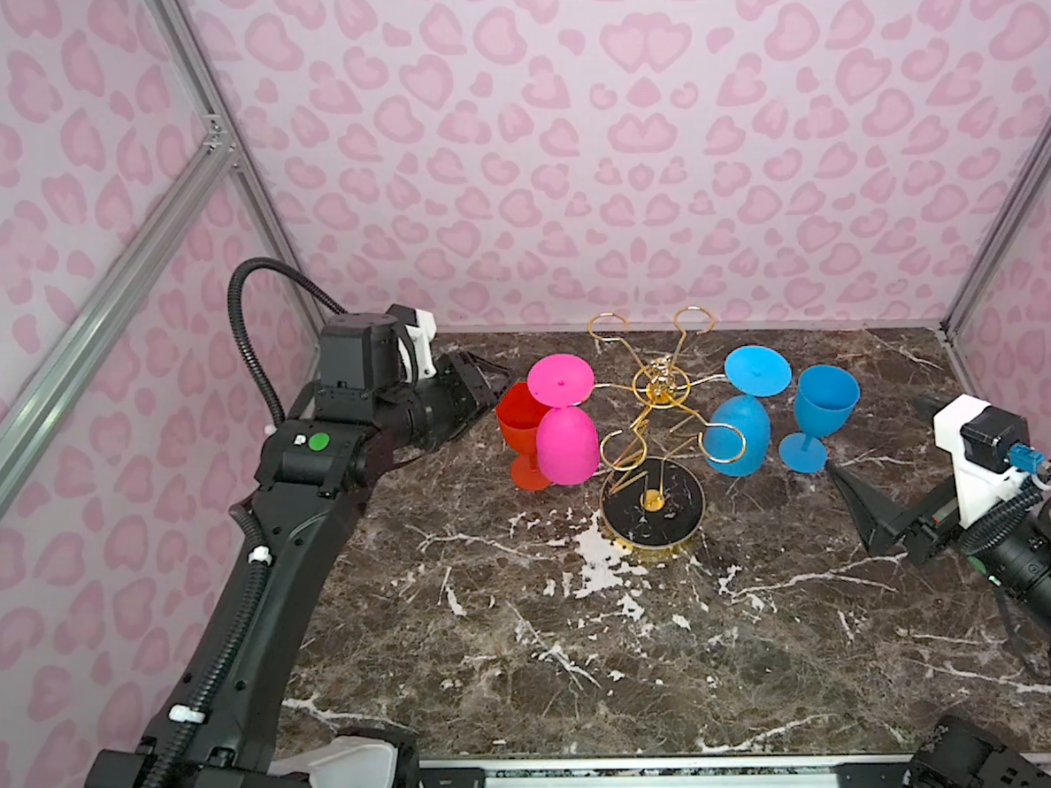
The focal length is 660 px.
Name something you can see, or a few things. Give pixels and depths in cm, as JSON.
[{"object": "gold wire glass rack", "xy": [651, 500], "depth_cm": 97.4}, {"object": "pink plastic wine glass", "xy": [567, 455], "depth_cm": 86.6}]
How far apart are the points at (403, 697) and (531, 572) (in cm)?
22.1
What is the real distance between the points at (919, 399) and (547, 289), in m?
0.77
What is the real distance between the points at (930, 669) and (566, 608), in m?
0.47
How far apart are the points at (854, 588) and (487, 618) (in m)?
0.50
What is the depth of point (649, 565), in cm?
93.5
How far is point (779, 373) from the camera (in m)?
0.76
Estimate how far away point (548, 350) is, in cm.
120.3
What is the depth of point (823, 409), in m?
0.91
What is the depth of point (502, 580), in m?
0.92
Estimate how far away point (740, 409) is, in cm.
81.8
